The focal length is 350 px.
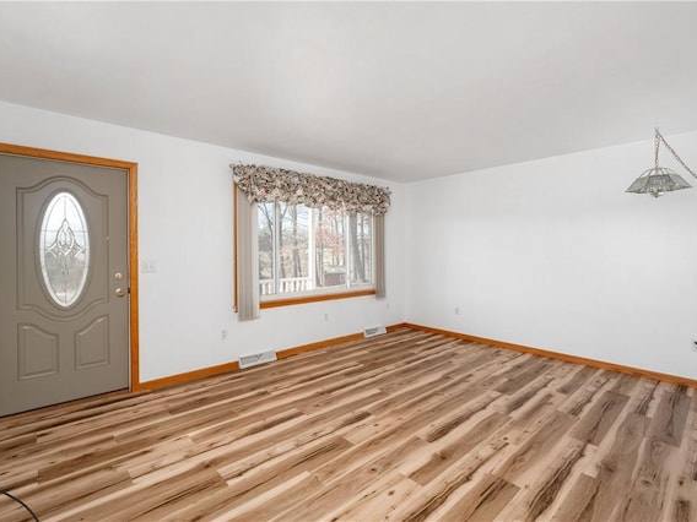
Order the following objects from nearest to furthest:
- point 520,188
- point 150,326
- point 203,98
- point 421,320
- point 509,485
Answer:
point 509,485
point 203,98
point 150,326
point 520,188
point 421,320

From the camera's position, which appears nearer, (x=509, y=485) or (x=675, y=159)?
(x=509, y=485)

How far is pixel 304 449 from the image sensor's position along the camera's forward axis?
2402mm

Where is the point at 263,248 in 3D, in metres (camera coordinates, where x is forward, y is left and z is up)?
(4.45, 1.10, 0.17)

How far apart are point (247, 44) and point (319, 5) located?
21.8 inches

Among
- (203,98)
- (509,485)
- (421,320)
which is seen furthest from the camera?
(421,320)

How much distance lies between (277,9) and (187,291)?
292 cm

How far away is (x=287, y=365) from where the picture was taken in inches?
164

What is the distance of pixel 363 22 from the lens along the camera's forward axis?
1826 millimetres

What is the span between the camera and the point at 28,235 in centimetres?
291

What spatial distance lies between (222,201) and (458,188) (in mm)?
3574

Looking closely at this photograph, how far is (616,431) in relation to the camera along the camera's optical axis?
8.73 ft

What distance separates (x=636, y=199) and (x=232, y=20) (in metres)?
4.39

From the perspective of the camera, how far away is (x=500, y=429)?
8.81 feet

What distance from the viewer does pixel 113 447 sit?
2418 millimetres

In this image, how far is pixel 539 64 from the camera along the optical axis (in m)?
2.25

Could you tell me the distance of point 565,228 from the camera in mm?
4415

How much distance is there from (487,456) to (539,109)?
2.79 meters

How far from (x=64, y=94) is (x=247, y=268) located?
87.9 inches

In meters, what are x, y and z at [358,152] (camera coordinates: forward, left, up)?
(4.23, -0.13, 1.33)

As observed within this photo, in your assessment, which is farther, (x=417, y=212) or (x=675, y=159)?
(x=417, y=212)

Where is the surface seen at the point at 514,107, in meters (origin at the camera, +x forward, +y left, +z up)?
(2.92, -1.40, 1.30)

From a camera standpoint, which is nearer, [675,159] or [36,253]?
[36,253]
